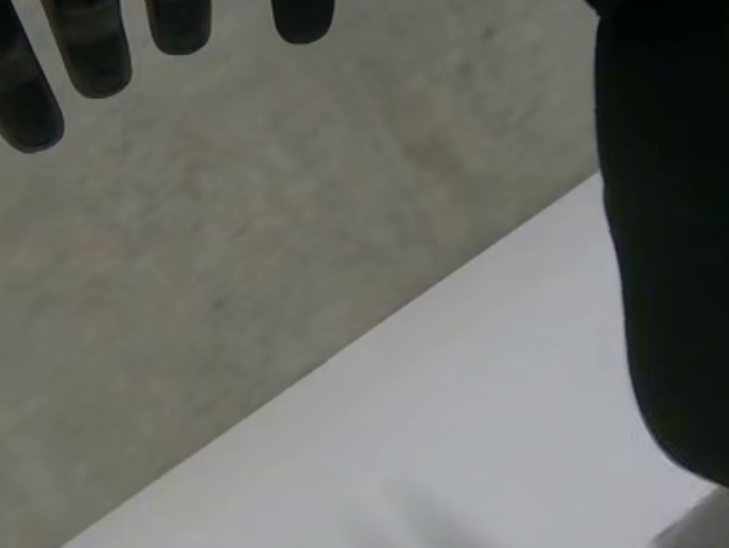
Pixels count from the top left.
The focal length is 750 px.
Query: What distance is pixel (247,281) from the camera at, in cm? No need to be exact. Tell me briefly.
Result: The estimated depth of pixel (247,281) from the camera is 66 cm.
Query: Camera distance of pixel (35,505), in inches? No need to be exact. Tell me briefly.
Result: The z-distance from the camera to pixel (35,505) is 25 in.
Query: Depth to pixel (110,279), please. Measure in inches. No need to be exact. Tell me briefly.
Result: Pixel (110,279) has a depth from the camera of 25 in.
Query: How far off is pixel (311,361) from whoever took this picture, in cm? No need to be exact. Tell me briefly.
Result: From the viewpoint of this photo, pixel (311,361) is 68 cm away.
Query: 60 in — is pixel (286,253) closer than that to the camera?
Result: yes
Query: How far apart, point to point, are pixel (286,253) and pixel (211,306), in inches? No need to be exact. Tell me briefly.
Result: From pixel (286,253) to pixel (211,306) it is 3 in.
